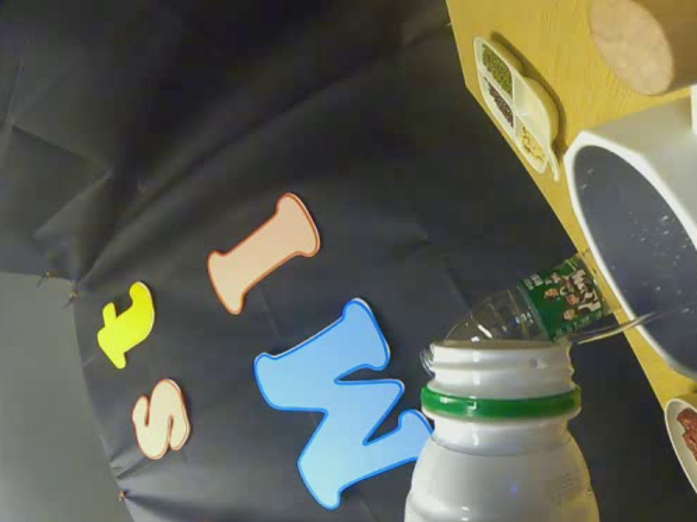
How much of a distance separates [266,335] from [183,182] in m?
0.47

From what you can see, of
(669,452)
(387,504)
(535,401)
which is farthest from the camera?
(387,504)

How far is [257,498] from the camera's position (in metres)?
0.85

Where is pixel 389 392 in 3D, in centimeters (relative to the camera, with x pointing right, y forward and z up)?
(6.7, 78.4, -26.7)

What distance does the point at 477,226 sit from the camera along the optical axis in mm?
799

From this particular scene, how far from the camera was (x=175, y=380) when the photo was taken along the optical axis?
1016mm

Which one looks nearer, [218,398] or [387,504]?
[387,504]

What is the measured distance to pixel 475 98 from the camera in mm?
873

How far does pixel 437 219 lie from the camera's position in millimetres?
833

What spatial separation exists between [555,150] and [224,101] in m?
0.70

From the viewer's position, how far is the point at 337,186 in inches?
37.10

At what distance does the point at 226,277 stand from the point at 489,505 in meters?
0.97

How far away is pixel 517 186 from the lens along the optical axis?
2.591ft

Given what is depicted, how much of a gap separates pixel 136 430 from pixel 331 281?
720mm

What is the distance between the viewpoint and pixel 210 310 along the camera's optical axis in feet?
3.31

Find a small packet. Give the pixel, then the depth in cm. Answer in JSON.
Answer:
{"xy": [516, 106], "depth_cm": 51.1}

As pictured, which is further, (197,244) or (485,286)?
(197,244)

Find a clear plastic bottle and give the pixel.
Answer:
[544, 311]

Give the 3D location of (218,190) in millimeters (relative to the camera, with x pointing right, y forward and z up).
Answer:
(-314, 1048, 199)
